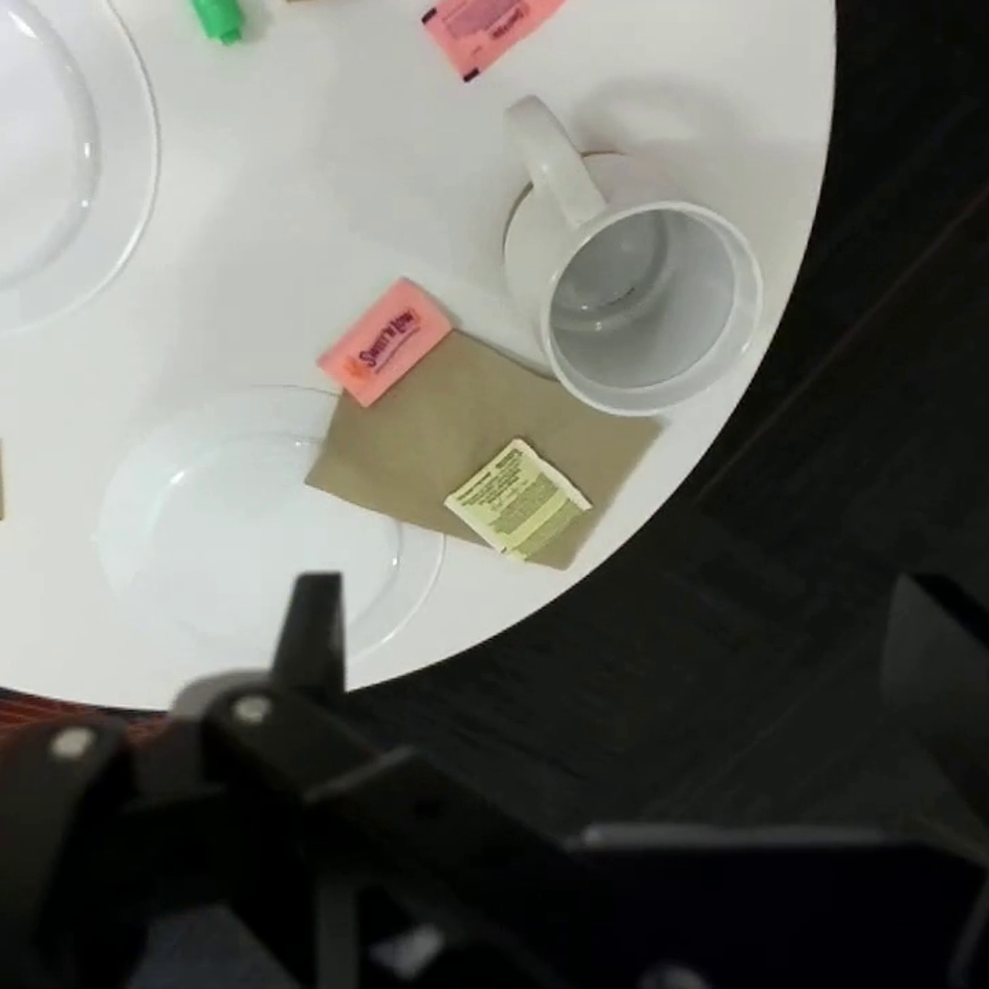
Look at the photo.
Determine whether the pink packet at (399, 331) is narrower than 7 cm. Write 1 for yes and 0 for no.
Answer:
1
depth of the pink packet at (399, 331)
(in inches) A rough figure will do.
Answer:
approx. 20 in
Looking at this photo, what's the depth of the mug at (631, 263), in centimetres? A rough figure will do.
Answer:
approx. 48 cm
